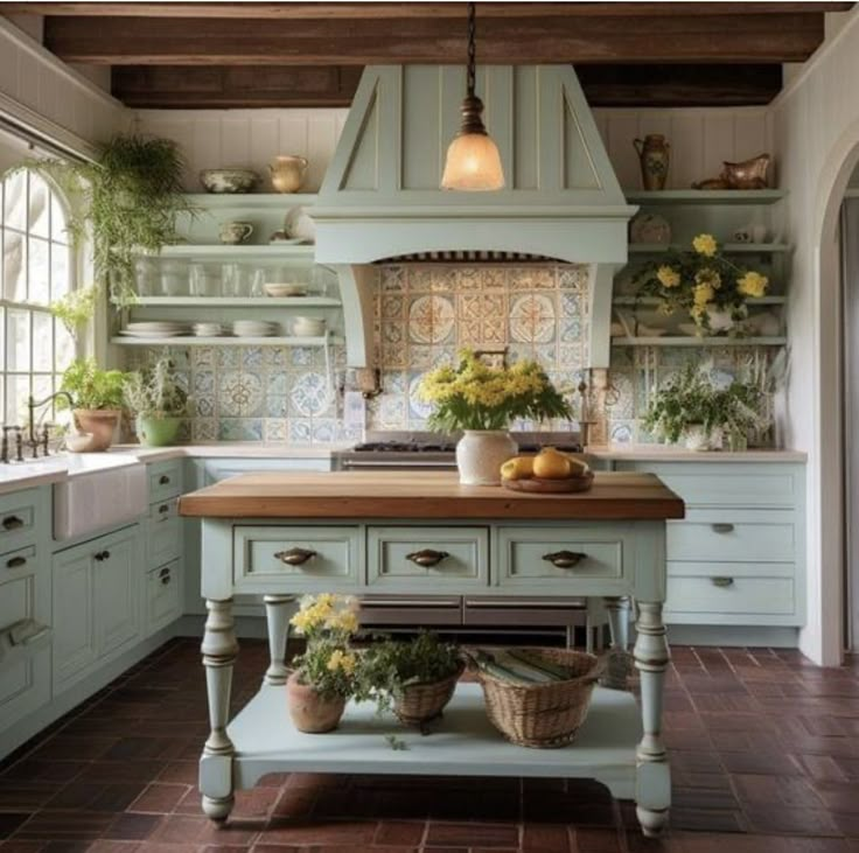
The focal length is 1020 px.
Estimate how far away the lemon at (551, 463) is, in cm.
297.3
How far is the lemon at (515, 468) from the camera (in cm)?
303.5
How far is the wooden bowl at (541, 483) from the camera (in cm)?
295.9
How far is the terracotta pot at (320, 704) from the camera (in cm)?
309.8
